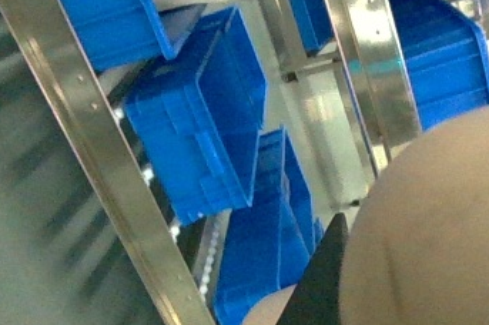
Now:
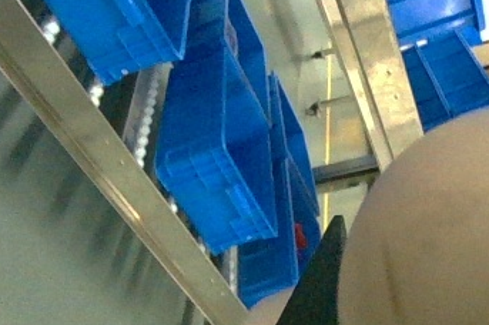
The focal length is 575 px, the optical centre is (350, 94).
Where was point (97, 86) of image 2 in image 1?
[175, 225]
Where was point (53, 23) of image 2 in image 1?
[149, 170]
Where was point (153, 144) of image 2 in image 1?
[213, 282]
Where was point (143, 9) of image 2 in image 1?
[224, 161]
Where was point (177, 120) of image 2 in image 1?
[236, 260]
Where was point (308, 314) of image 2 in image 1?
on the gripper
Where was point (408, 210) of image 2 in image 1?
on the gripper
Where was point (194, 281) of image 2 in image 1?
out of view
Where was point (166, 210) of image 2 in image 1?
out of view
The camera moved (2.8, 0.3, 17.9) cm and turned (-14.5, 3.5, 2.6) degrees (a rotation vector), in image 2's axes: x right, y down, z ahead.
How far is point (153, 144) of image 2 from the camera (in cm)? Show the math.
In image 1: (213, 282)
Lens distortion: small
Without the rotation = (213, 282) rotated by (14.5, -3.5, -2.6) degrees = (188, 138)
Disparity in x = 188 - 153 = 35 px
Pixels from centre = 188 - 350 = -162 px
Depth = (focal length * move right - pixels from centre * move ahead) / disparity = (575 * 2.8 - (-162) * 17.9) / 35 = (1610 - (-2899.8)) / 35 = 4509.8 / 35 = 128.9 cm
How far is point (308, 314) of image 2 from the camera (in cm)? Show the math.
In image 1: it moves with the camera, so can't triangulate
Estimated depth ~ 7.8 cm
